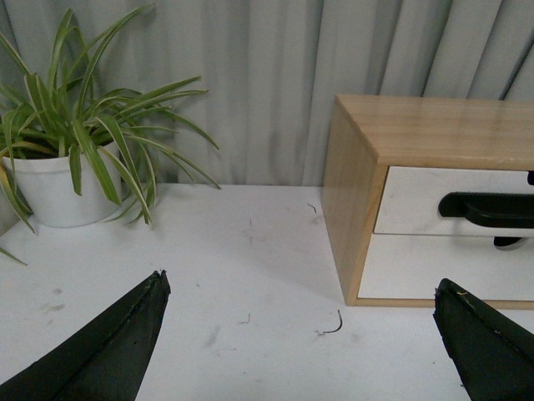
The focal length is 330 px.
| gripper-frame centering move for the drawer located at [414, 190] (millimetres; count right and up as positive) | [139, -84] |
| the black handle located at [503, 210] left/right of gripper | right |
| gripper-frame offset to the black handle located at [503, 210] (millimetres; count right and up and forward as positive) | [223, -97, 200] |
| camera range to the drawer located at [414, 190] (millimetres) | 333 |
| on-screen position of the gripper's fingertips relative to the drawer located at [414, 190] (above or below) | below |
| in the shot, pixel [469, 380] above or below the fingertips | below |
